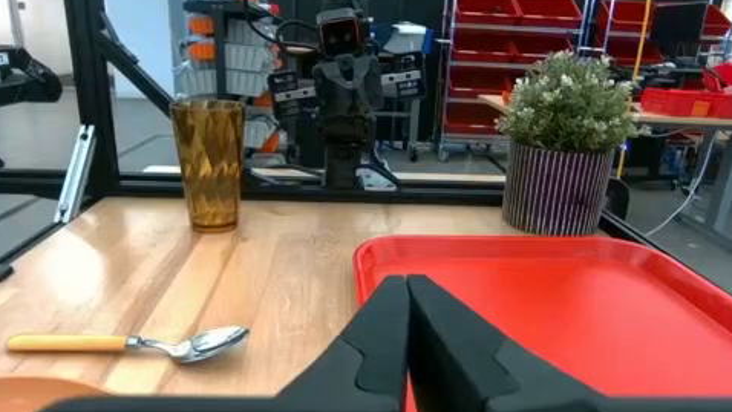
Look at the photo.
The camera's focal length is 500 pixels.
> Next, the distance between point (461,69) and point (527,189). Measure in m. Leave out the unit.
4.019
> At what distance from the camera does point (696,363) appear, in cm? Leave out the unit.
40.5
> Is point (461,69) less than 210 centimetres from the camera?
no
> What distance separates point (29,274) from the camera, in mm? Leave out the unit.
500
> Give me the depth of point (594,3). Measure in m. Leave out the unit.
4.375
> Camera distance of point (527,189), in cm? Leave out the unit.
65.9
